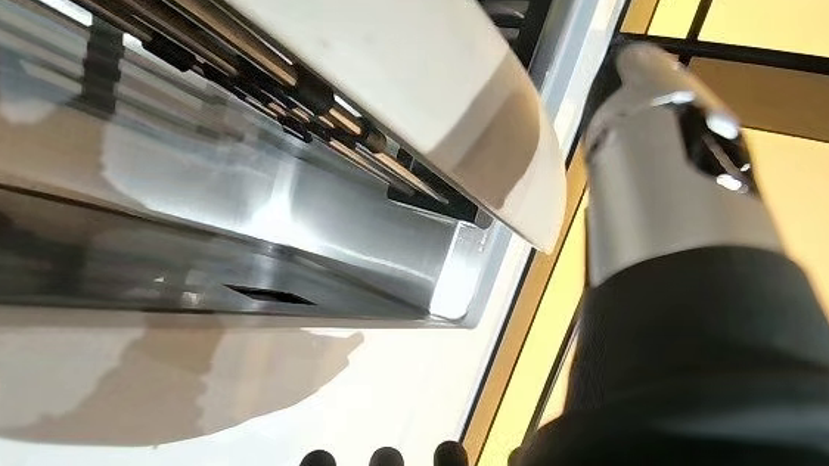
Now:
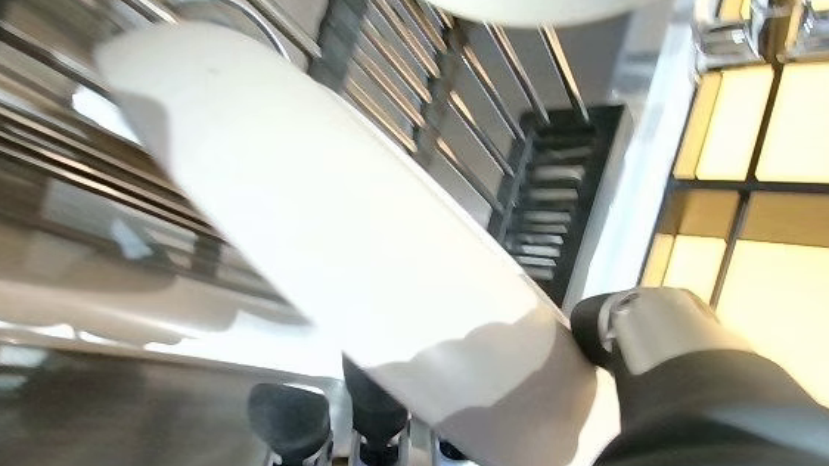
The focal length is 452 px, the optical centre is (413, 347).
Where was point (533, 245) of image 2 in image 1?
hidden
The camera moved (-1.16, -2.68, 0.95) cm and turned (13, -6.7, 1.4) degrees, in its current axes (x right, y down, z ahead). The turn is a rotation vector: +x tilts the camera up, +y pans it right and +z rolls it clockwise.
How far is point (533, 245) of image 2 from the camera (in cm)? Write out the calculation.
Same point in image 1: hidden, so can't triangulate
Depth ≈ 32.3 cm
